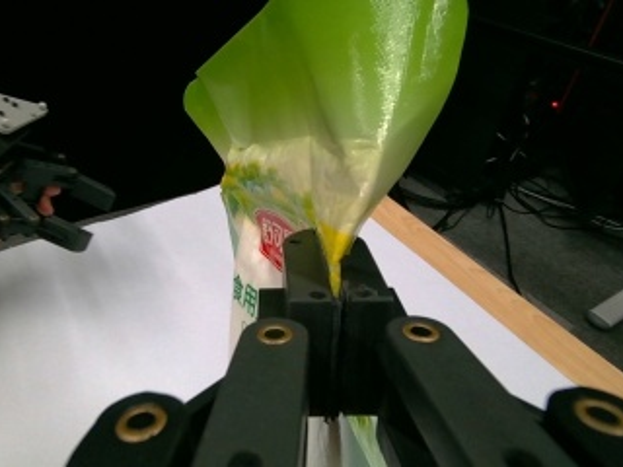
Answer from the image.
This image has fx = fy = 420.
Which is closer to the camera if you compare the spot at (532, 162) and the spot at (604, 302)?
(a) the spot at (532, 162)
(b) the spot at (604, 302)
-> b
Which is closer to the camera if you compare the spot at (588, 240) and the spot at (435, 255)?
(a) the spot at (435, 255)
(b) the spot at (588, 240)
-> a
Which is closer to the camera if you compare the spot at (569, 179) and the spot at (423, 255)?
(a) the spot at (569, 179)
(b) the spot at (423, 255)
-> b
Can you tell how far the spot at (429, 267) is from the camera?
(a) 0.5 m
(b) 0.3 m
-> a
